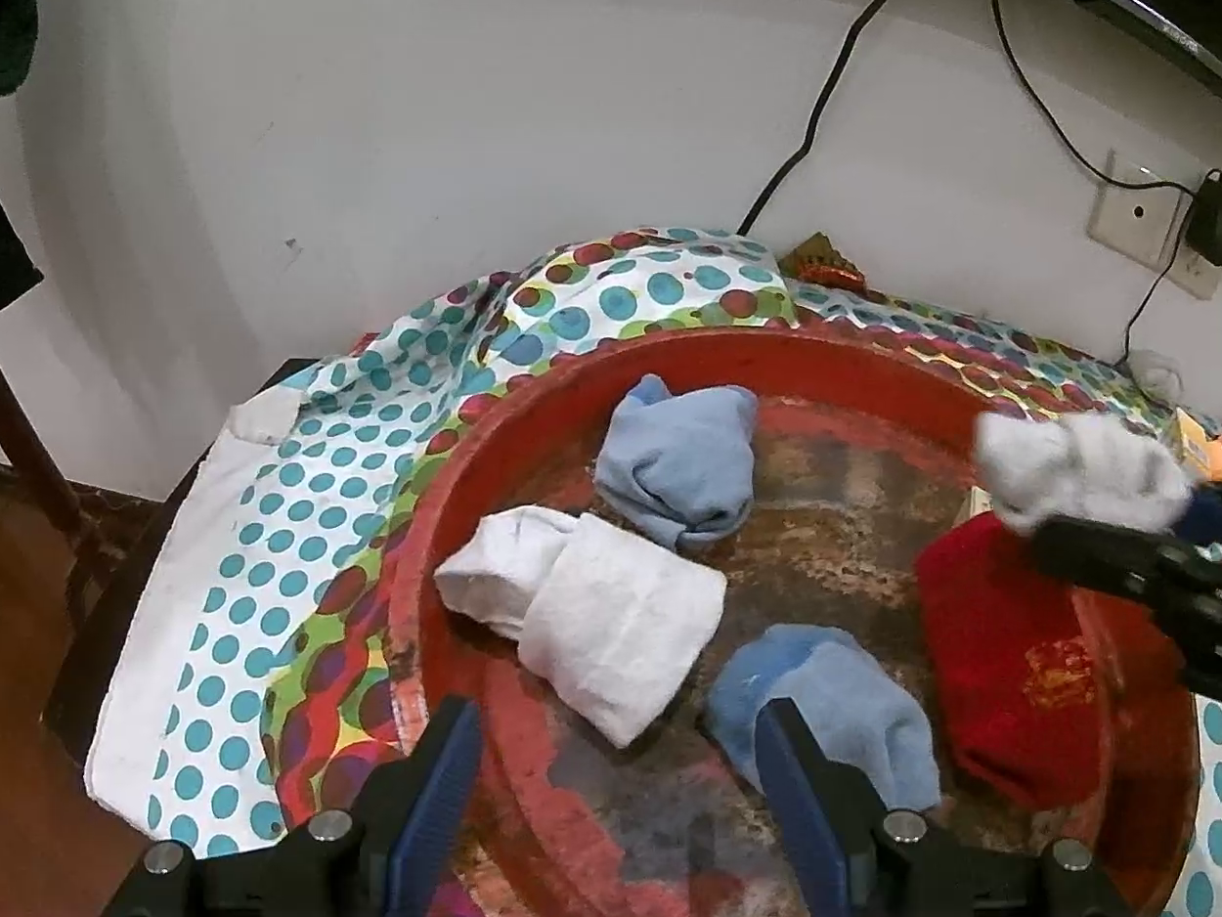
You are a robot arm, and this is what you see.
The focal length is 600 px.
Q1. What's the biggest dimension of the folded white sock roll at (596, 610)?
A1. I make the folded white sock roll at (596, 610) about 7.4 centimetres.

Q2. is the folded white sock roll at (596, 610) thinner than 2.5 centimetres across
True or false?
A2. False

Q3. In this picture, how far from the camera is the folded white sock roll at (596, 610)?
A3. Estimated at 16.8 centimetres.

